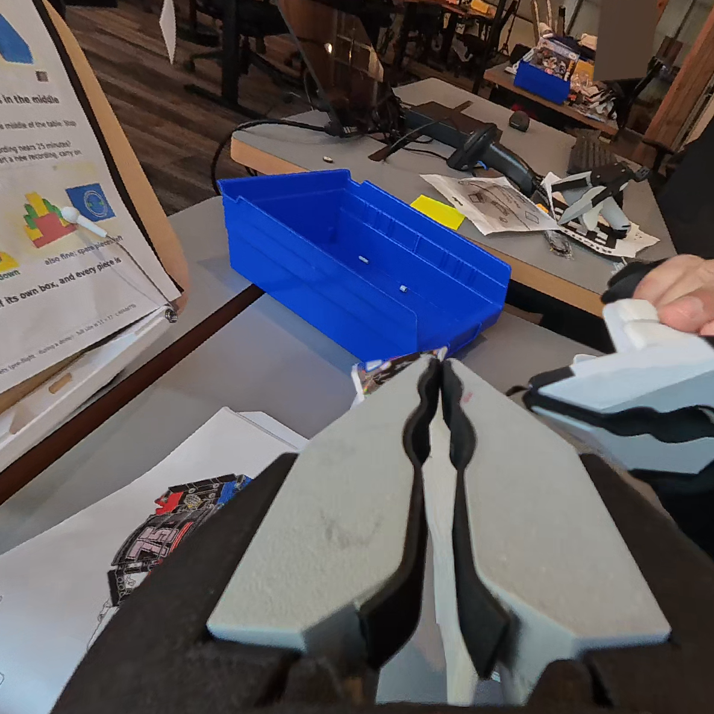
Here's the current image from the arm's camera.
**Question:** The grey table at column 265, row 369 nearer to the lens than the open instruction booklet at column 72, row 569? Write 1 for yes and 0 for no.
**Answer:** 0

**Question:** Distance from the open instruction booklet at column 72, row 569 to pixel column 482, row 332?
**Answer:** 519 millimetres

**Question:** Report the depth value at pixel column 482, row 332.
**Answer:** 662 millimetres

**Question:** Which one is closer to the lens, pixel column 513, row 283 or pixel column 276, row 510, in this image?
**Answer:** pixel column 276, row 510

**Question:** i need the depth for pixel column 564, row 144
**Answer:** 1430 millimetres

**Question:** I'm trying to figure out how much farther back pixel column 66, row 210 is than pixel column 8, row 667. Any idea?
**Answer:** 125 millimetres

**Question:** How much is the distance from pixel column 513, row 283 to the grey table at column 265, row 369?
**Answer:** 408 millimetres

